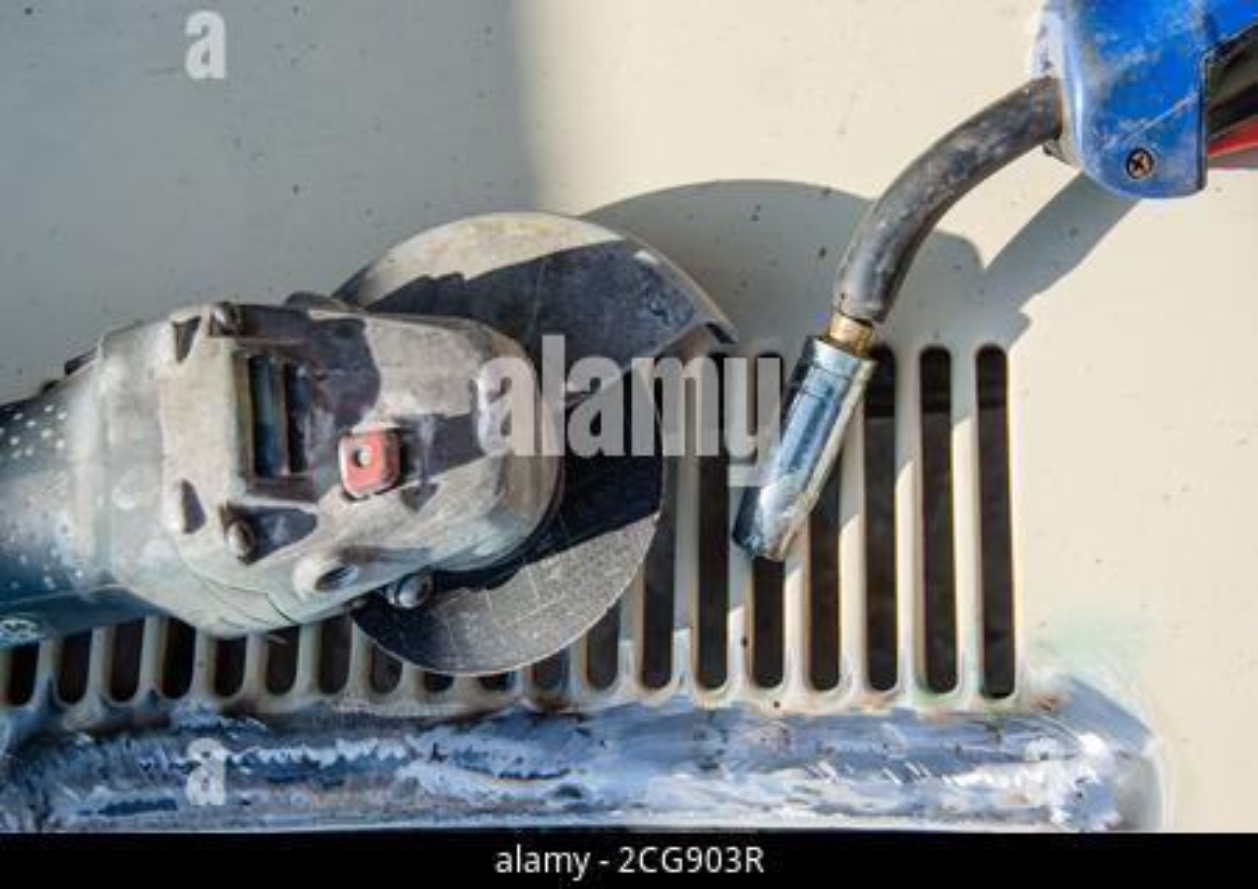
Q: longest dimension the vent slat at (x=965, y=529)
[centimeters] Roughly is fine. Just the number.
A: 10
